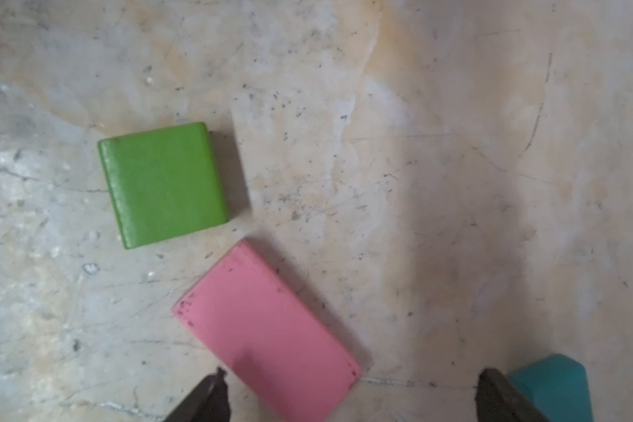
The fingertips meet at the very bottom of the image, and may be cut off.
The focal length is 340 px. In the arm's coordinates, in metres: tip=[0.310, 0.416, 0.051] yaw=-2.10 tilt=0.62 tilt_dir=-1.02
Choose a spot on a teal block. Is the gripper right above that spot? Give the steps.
Teal block: at (554, 392)
Spot straight below the gripper: (328, 373)
Error right in the image ≈ 0.098 m
Error up in the image ≈ -0.017 m
Image right, in the arm's axes = (cos(yaw), sin(yaw)) = (cos(-2.10), sin(-2.10)) = (-0.505, -0.863)
Image up, in the arm's axes = (-sin(yaw), cos(yaw)) = (0.863, -0.505)
Move = error right × image right + error up × image up = 0.098 × (-0.505, -0.863) + (-0.017) × (0.863, -0.505) = (-0.064, -0.076) m
Goal = tip + move = (0.310, 0.416) + (-0.064, -0.076) = (0.246, 0.340) m
Distance to move = √((-0.064)² + (-0.076)²) = 0.099 m
Lined up (within 0.02 m)? 0.099 ≥ 0.02, so no
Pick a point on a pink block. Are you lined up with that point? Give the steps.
Pink block: at (269, 336)
Spot straight below the gripper: (328, 373)
Error right in the image ≈ -0.020 m
Error up in the image ≈ 0.013 m
Image right, in the arm's axes = (cos(yaw), sin(yaw)) = (cos(-2.10), sin(-2.10)) = (-0.505, -0.863)
Image up, in the arm's axes = (-sin(yaw), cos(yaw)) = (0.863, -0.505)
Move = error right × image right + error up × image up = -0.020 × (-0.505, -0.863) + 0.013 × (0.863, -0.505) = (0.021, 0.011) m
Goal = tip + move = (0.310, 0.416) + (0.021, 0.011) = (0.331, 0.427) m
Distance to move = √(0.021² + 0.011²) = 0.024 m
Lined up (within 0.02 m)? 0.024 ≥ 0.02, so no
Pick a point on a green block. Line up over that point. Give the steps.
Green block: at (163, 186)
Spot straight below the gripper: (328, 373)
Error right in the image ≈ -0.052 m
Error up in the image ≈ 0.057 m
Image right, in the arm's axes = (cos(yaw), sin(yaw)) = (cos(-2.10), sin(-2.10)) = (-0.505, -0.863)
Image up, in the arm's axes = (-sin(yaw), cos(yaw)) = (0.863, -0.505)
Move = error right × image right + error up × image up = -0.052 × (-0.505, -0.863) + 0.057 × (0.863, -0.505) = (0.075, 0.016) m
Goal = tip + move = (0.310, 0.416) + (0.075, 0.016) = (0.385, 0.432) m
Distance to move = √(0.075² + 0.016²) = 0.077 m
Already lined up (within 0.02 m)? 0.077 ≥ 0.02, so no
